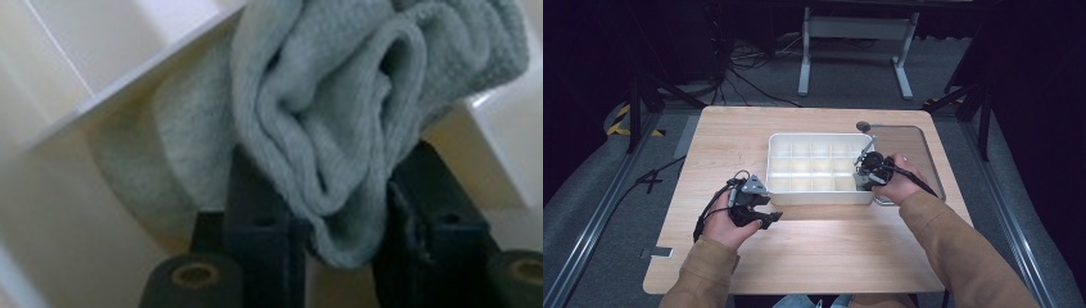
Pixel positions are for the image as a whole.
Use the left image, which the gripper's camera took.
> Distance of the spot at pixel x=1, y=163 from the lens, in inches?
It's about 3.4 in away.
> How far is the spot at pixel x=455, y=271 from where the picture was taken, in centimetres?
It's roughly 7.5 cm from the lens.
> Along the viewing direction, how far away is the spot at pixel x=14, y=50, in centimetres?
It's 13.2 cm away.
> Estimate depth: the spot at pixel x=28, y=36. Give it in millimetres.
Maybe 135 mm.
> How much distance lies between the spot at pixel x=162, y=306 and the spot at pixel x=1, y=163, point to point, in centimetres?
Around 3.8 cm, point to point.
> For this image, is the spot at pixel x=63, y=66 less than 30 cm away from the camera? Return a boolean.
true
